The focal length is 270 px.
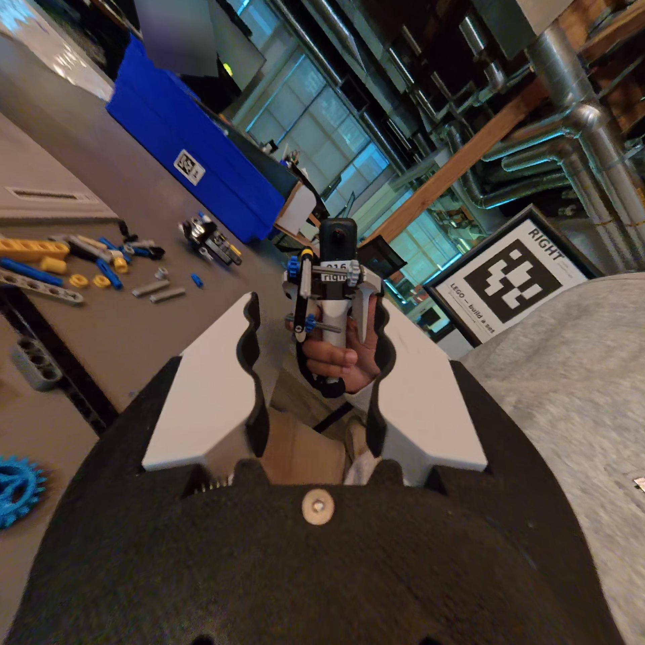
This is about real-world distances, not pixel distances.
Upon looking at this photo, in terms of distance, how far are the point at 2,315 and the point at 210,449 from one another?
13.5 cm

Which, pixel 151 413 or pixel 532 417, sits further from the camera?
pixel 532 417

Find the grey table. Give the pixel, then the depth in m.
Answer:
(139, 331), 0.173 m

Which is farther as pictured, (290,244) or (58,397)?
(290,244)

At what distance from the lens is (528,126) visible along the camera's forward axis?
7.427 ft

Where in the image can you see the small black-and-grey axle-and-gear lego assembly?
[303,296]

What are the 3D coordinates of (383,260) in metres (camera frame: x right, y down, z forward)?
(0.557, -0.560, 2.460)

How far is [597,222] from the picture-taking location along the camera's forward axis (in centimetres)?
226.0

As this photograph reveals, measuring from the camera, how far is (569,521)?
0.171 ft

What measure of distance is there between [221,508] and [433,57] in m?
4.917

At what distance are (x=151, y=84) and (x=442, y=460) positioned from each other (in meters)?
0.549

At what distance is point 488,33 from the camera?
7.074 feet

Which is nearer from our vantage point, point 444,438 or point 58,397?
point 444,438

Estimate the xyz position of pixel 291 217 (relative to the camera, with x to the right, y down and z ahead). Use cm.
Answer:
(-5.8, -19.3, 49.5)

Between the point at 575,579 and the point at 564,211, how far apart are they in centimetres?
388.1

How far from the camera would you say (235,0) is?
485.1 cm

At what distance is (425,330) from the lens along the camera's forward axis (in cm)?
447.2

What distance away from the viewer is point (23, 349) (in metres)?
0.112

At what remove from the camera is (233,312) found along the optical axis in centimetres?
11.4
